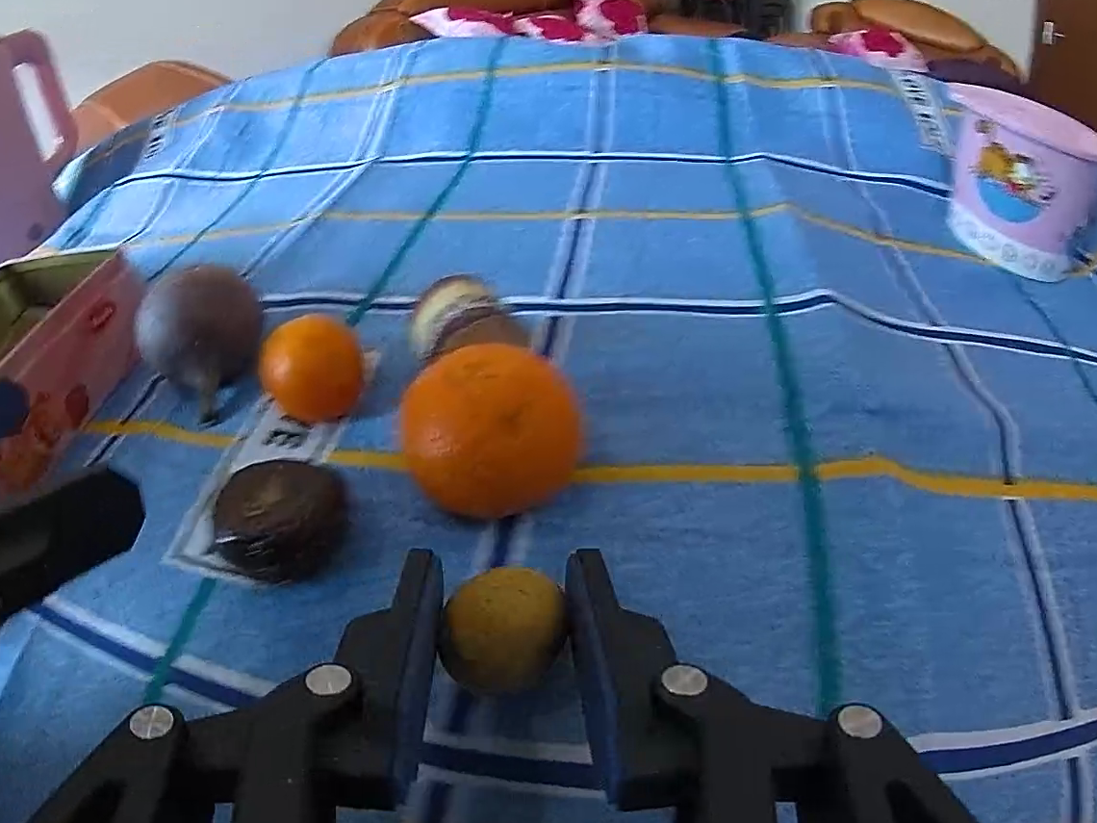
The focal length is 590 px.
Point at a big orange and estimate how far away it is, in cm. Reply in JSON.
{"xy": [489, 417], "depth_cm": 13.5}
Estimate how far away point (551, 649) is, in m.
0.104
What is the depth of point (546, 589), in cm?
10.9
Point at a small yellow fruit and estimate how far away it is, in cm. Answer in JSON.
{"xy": [504, 622], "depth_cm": 10.4}
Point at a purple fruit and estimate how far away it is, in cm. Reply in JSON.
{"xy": [200, 318], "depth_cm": 18.3}
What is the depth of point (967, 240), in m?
0.235
